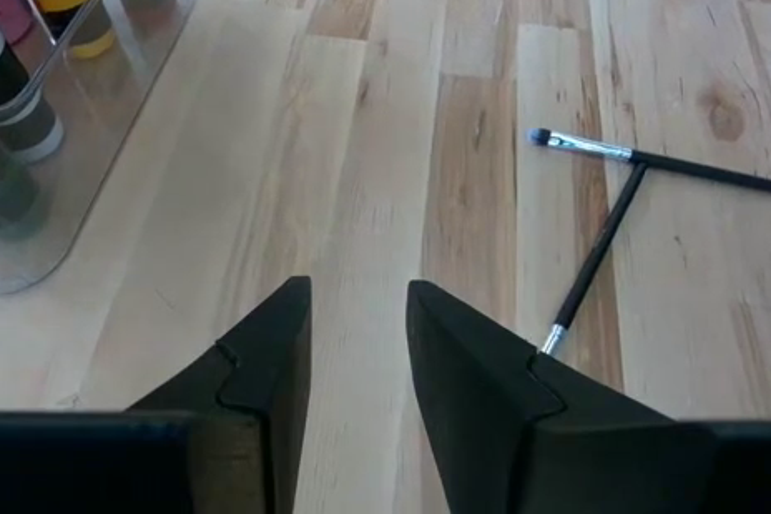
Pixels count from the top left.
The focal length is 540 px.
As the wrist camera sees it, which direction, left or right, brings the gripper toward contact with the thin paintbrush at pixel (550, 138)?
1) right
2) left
1
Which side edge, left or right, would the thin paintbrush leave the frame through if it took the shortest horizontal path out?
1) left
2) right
2
